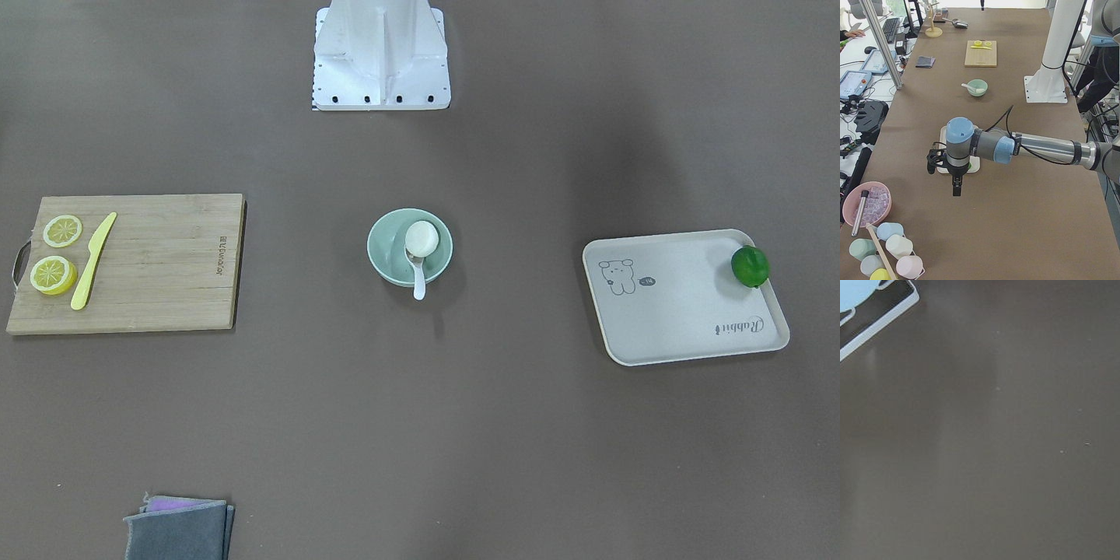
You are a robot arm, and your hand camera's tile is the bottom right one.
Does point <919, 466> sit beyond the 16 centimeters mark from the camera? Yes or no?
Yes
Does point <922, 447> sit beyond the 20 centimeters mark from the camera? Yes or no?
Yes
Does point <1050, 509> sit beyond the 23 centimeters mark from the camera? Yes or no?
Yes
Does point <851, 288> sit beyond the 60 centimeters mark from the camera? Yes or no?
No
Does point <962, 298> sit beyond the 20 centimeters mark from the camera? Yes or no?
Yes
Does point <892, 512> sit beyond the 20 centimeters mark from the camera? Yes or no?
Yes
